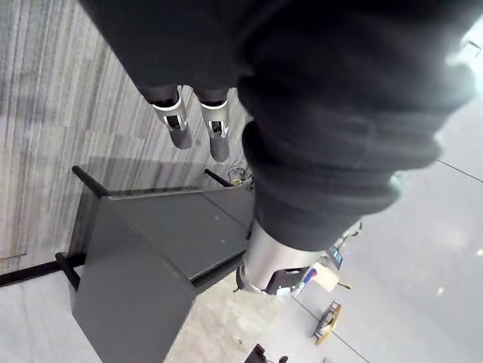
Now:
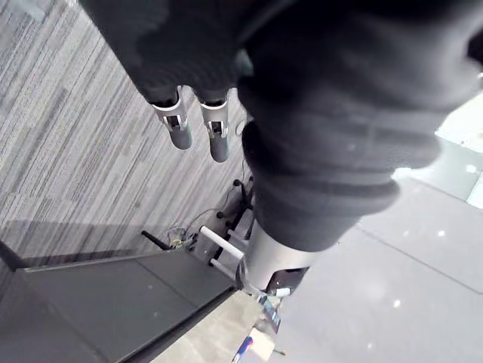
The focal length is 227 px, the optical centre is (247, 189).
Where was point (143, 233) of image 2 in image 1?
[206, 171]
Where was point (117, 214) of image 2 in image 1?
[181, 152]
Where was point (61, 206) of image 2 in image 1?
[131, 143]
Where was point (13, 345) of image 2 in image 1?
[109, 260]
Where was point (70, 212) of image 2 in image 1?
[140, 149]
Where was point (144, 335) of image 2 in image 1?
[214, 258]
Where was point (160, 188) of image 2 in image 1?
hidden
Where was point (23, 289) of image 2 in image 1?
[109, 214]
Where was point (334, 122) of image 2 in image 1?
on the gripper
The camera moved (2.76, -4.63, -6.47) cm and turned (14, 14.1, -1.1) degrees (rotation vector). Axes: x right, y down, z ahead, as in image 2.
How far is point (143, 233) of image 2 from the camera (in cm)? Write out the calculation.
Match in image 1: (206, 171)
Lens distortion: small
With the camera's turn undone = (206, 171) rotated by (-14, -14.1, 1.1) degrees = (143, 227)
Parallax in y = 227 - 233 = -6 px, too small to triangulate
Depth ≈ 130.2 cm
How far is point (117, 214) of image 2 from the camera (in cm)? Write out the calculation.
Match in image 1: (181, 152)
Lens distortion: small
With the camera's turn undone = (181, 152) rotated by (-14, -14.1, 1.1) degrees = (116, 205)
Parallax in y = 205 - 214 = -9 px, too small to triangulate
Depth ≈ 107.6 cm
